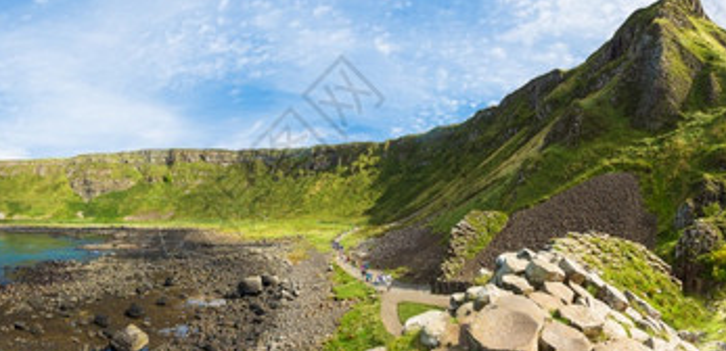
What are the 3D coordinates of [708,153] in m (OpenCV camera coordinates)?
(31.03, -1.96, 53.29)

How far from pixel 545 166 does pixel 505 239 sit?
2492 centimetres

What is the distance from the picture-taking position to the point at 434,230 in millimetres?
67977

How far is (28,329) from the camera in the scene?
33.2 meters

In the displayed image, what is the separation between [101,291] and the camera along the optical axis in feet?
159

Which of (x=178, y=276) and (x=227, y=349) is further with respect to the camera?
(x=178, y=276)

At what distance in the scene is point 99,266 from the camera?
70457mm

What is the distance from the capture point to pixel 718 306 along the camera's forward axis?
3217 cm

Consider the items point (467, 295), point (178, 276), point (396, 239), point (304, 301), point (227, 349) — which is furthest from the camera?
point (396, 239)

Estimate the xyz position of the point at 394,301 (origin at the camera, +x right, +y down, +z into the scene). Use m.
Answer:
(1.87, 9.95, 38.87)

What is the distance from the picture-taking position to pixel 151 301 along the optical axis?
4448 centimetres

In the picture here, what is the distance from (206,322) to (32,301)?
2124 centimetres

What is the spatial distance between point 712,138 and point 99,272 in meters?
75.4

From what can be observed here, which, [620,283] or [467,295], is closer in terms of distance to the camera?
[467,295]

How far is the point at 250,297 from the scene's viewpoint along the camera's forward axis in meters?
46.8

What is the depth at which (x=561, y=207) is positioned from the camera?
5044 centimetres

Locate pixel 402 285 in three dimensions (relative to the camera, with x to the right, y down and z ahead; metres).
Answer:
(3.05, 10.51, 47.42)

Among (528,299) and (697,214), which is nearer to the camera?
(528,299)

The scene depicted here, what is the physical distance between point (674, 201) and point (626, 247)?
50.0 feet

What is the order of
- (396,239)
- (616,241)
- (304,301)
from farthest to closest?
(396,239)
(304,301)
(616,241)

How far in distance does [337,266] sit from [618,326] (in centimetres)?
4911

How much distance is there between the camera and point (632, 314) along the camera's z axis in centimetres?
1750

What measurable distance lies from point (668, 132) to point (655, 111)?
5990mm
